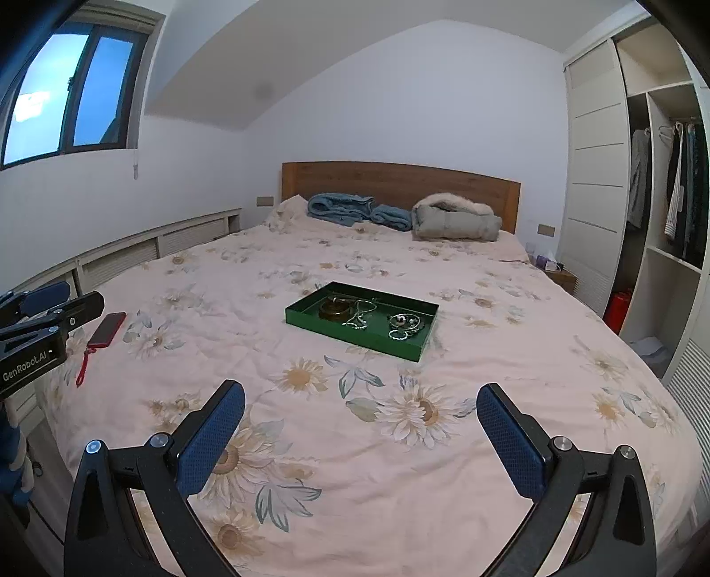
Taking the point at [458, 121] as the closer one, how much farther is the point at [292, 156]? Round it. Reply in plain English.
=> The depth of the point at [292, 156] minus the depth of the point at [458, 121] comes out to 1 foot.
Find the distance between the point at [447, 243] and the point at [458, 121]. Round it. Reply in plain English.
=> The point at [447, 243] and the point at [458, 121] are 3 feet apart.
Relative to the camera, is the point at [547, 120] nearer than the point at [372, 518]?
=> no
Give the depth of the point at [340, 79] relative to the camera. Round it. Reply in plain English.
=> Looking through the camera, the point at [340, 79] is about 5 feet away.
